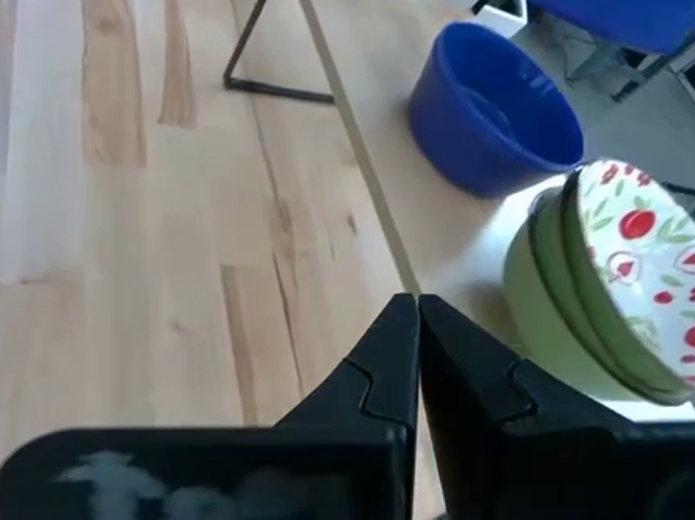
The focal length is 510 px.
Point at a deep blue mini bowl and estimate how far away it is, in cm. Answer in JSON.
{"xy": [524, 117], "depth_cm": 36.6}
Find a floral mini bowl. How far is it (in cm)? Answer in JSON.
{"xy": [659, 283], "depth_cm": 28.3}
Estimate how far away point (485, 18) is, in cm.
55.0
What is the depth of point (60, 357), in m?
0.286
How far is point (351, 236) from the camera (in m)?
0.456
